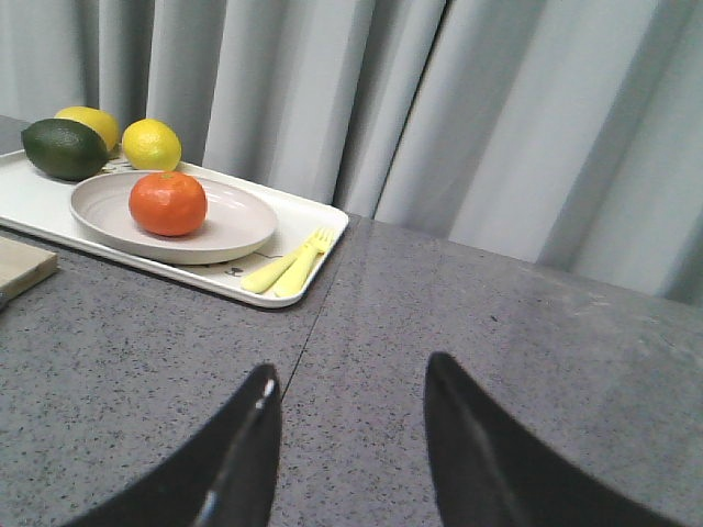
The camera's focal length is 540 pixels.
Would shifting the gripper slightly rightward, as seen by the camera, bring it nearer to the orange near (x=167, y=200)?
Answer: No.
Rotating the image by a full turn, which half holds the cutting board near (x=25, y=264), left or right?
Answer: Left.
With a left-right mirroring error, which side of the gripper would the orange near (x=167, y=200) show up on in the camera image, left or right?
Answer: Right.
